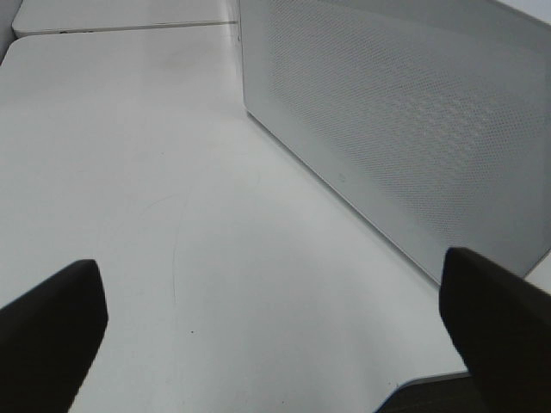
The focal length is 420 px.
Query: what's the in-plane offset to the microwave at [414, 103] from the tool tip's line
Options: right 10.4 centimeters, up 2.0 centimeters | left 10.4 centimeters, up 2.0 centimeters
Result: right 10.4 centimeters, up 2.0 centimeters
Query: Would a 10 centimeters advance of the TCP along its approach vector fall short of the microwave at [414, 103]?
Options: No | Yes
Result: Yes
